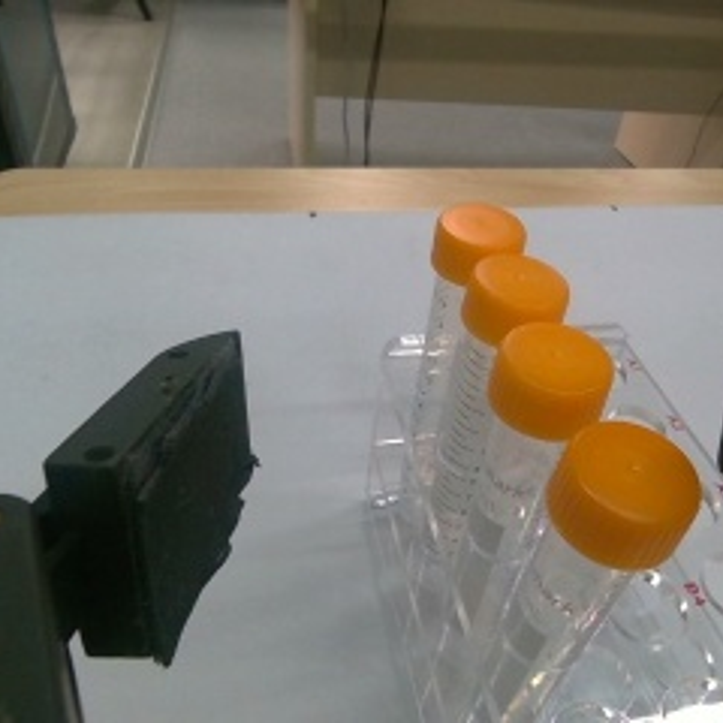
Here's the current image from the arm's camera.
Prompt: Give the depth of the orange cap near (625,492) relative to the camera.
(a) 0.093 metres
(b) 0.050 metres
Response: a

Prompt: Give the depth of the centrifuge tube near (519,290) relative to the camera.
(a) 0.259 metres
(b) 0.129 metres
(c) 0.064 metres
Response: b

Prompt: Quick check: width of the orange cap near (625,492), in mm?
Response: 19 millimetres

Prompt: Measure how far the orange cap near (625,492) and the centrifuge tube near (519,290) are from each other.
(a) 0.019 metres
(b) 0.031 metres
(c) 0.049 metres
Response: c

